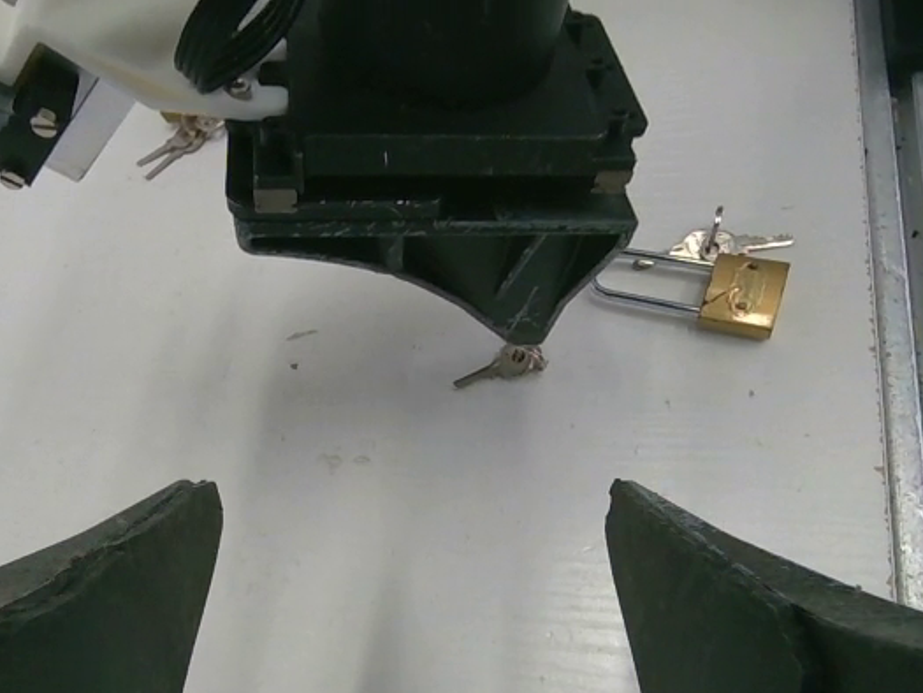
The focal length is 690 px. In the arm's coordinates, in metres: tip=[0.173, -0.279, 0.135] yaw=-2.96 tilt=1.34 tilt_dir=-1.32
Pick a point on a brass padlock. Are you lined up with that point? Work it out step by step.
Brass padlock: pixel (746, 289)
Going straight down, the gripper lands at: (511, 600)
Error right in the image ≈ 0.097 m
Error up in the image ≈ 0.106 m
Image right, in the arm's axes = (cos(yaw), sin(yaw)) = (cos(-2.96), sin(-2.96)) = (-0.984, -0.181)
Image up, in the arm's axes = (-sin(yaw), cos(yaw)) = (0.181, -0.984)
Move = error right * image right + error up * image up = 0.097 * (-0.984, -0.181) + 0.106 * (0.181, -0.984) = (-0.076, -0.122) m
New position = tip + move = (0.173, -0.279) + (-0.076, -0.122) = (0.097, -0.401) m
Distance to move = sqrt((-0.076)^2 + (-0.122)^2) = 0.144 m
Lined up (within 0.02 m)? 0.144 >= 0.02, so no
